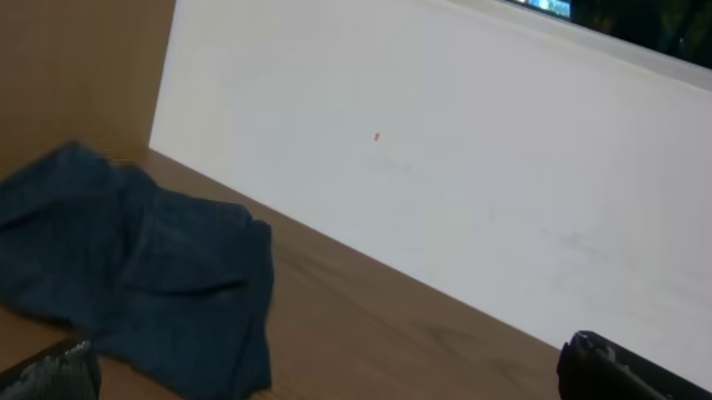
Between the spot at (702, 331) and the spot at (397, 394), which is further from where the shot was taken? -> the spot at (702, 331)
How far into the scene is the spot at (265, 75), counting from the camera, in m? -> 0.686 meters
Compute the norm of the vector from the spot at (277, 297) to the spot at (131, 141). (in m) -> 0.370 meters
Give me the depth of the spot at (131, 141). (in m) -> 0.734 meters
